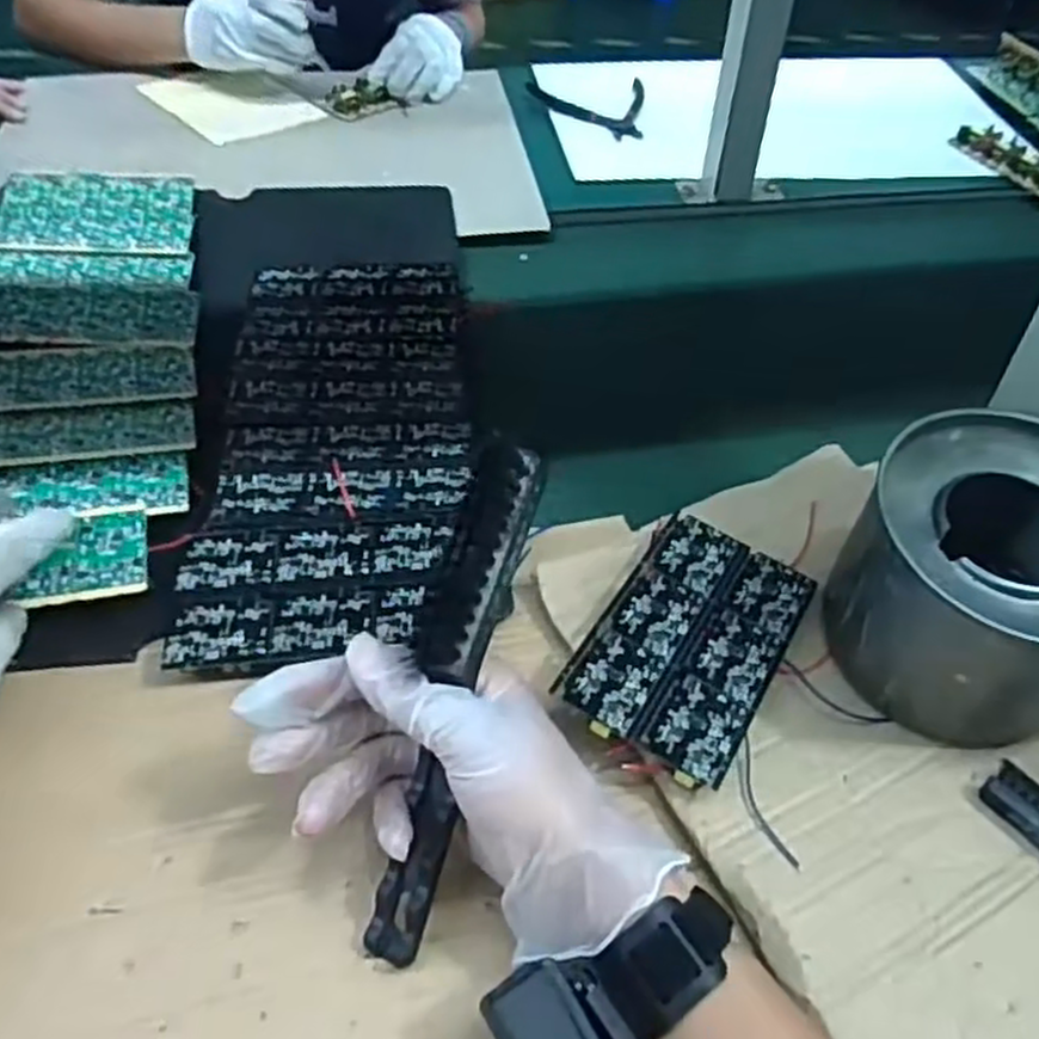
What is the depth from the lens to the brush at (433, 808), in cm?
38.1
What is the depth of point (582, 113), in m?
0.981
